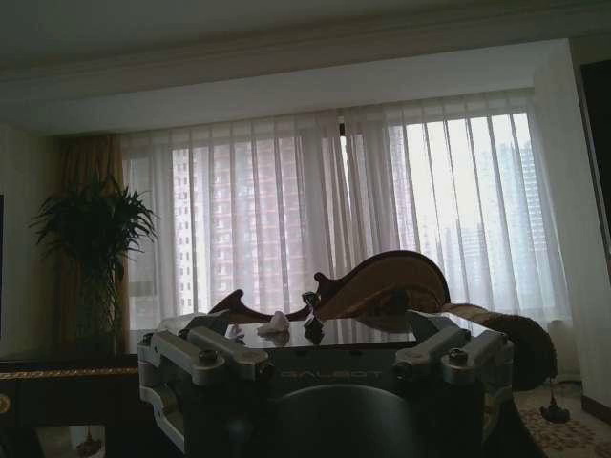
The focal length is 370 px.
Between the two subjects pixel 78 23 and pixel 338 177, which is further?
pixel 338 177

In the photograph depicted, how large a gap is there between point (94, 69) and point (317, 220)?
1894 mm

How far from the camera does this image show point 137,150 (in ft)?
10.91

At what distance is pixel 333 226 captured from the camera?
3060 mm

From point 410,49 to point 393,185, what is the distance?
1.10 m

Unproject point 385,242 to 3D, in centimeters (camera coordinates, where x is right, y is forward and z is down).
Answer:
(67.1, 301.6, 9.1)

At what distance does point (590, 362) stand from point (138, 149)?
3.70m

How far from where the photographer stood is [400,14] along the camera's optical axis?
86.87 inches

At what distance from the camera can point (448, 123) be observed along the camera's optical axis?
3073mm

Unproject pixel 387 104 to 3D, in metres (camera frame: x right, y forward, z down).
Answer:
(0.719, 3.146, -1.072)

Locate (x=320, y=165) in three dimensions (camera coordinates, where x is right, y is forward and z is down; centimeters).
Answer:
(15.4, 313.1, -55.2)

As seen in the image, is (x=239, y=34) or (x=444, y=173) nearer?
(x=239, y=34)

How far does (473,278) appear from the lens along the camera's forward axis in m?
2.90

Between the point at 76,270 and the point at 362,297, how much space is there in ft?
7.65

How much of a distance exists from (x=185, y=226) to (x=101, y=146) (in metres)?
1.00

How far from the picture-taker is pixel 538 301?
2821 mm

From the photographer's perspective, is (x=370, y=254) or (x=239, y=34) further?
(x=370, y=254)

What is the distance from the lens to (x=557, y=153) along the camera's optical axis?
2.35m

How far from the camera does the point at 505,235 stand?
9.515 ft

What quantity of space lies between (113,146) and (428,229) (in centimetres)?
273.4

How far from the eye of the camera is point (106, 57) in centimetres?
241.3
